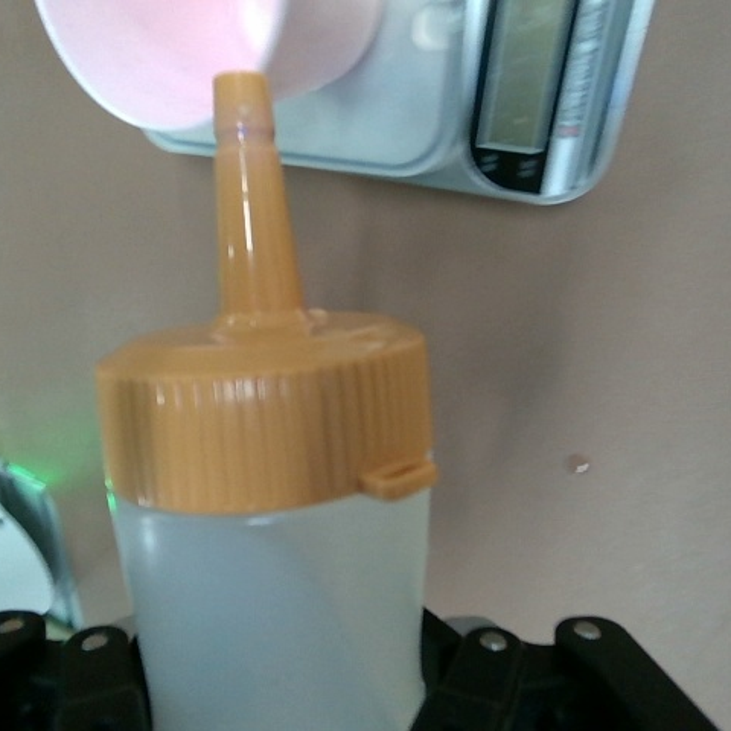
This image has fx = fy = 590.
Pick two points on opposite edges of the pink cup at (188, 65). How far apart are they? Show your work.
Real size ≈ 9.2 cm
Edges: (66, 65), (354, 65)
Apparent size = 354 − 66 = 288 px
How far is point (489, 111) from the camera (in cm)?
21.4
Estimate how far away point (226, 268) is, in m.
0.284
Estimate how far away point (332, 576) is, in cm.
10.0
